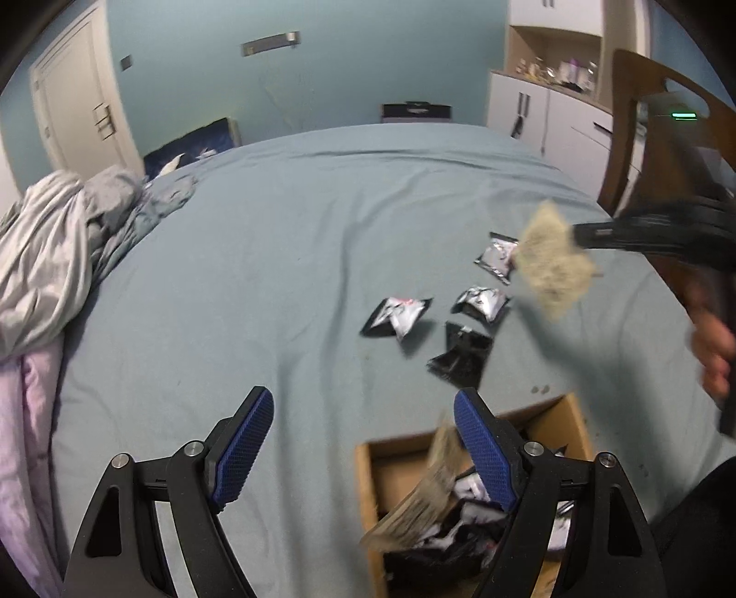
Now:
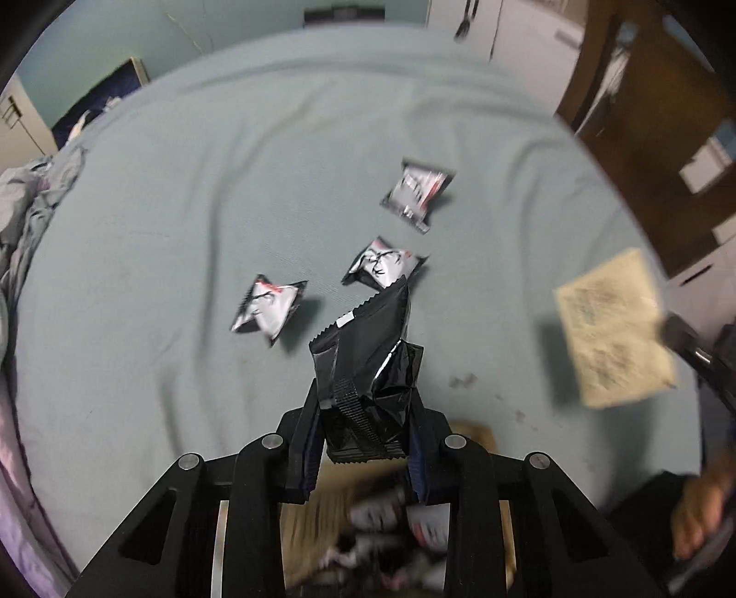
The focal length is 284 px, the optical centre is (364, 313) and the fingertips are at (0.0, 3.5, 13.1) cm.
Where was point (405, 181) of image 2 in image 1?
[494, 245]
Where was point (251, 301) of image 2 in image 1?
[382, 311]
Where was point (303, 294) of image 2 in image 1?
[426, 310]
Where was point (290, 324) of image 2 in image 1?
[412, 333]
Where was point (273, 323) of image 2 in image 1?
[403, 325]
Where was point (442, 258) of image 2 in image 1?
[520, 302]
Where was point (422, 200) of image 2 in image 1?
[506, 261]
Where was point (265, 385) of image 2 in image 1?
[383, 379]
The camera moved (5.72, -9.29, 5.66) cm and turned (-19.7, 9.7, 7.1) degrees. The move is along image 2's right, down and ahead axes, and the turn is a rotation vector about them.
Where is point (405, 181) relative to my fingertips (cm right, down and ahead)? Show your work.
Same point in image 1: (494, 245)
Lens distortion: small
Corrected for the turn = (494, 245) rotated by (19.7, -9.7, -7.1) degrees = (439, 121)
Shift in y = 121 - 181 = -60 px
Pixels from centre = 121 - 313 = -192 px
Depth = (focal length * move down - pixels from centre * move ahead) / shift = (284 * (-9.29) - (-192) * 5.66) / (-60) = (-2638.36 - (-1086.72)) / (-60) = -1551.64 / (-60) = 25.9 cm
Right of the camera ≈ 4.1 cm
Down from the camera ≈ -13.2 cm
From the fingertips = (right, down, depth) - fingertips = (4.1, -13.2, 25.9) - (0.0, 3.5, 13.1) = (4.1, -16.7, 12.8) cm
Between the fingers? no
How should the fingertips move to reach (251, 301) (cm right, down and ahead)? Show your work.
Same point in image 1: (382, 311)
Lens distortion: small
Corrected for the turn = (382, 311) rotated by (19.7, -9.7, -7.1) degrees = (326, 210)
Shift in y = 210 - 301 = -91 px
Pixels from centre = 210 - 313 = -103 px
Depth = (focal length * move down - pixels from centre * move ahead) / shift = (284 * (-9.29) - (-103) * 5.66) / (-91) = (-2638.36 - (-582.98)) / (-91) = -2055.38 / (-91) = 22.6 cm
Right of the camera ≈ -9.5 cm
Down from the camera ≈ -1.0 cm
From the fingertips = (right, down, depth) - fingertips = (-9.5, -1.0, 22.6) - (0.0, 3.5, 13.1) = (-9.5, -4.5, 9.5) cm
Between the fingers? no
